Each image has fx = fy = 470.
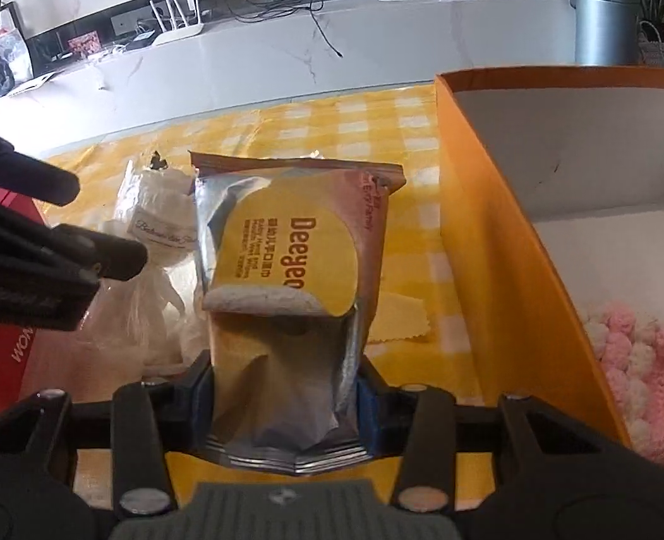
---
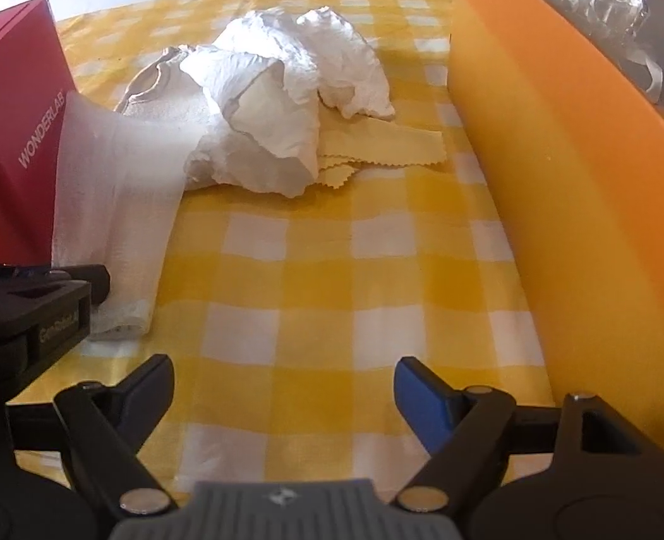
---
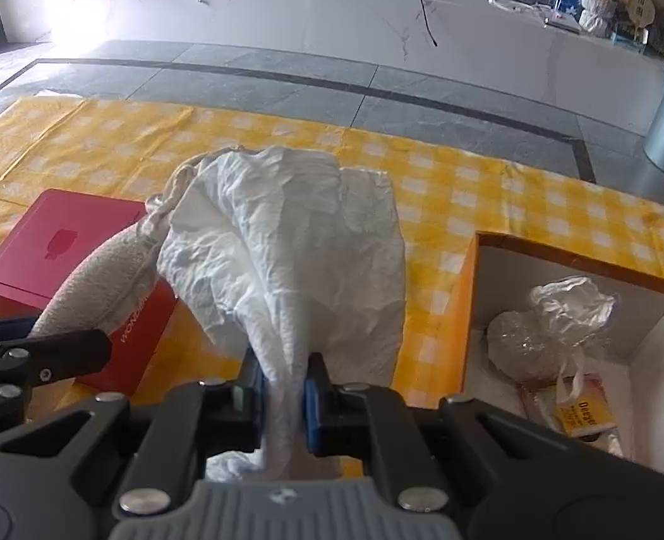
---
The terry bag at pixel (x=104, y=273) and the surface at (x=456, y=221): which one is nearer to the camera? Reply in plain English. In the depth comparison of the terry bag at pixel (x=104, y=273) and the surface at (x=456, y=221), the closer one is the terry bag at pixel (x=104, y=273).
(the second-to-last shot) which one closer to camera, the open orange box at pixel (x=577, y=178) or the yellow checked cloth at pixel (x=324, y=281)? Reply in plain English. The open orange box at pixel (x=577, y=178) and the yellow checked cloth at pixel (x=324, y=281) differ in depth, and the closer of them is the open orange box.
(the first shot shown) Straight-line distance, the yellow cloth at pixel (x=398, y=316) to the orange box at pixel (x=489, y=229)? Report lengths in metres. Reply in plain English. Going straight from the yellow cloth at pixel (x=398, y=316) to the orange box at pixel (x=489, y=229) covers 0.10 m.
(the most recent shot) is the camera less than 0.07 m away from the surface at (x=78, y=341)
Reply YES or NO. NO
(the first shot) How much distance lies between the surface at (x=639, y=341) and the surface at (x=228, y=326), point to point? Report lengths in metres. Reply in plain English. Straight-line distance, the surface at (x=639, y=341) to the surface at (x=228, y=326): 0.19 m.
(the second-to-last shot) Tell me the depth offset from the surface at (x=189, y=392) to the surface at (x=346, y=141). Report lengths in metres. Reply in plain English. The surface at (x=346, y=141) sits deeper in the scene than the surface at (x=189, y=392), by 0.09 m.
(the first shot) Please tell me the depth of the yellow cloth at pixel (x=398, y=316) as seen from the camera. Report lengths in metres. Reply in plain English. Along the camera's viewing axis, the yellow cloth at pixel (x=398, y=316) is 0.28 m out.
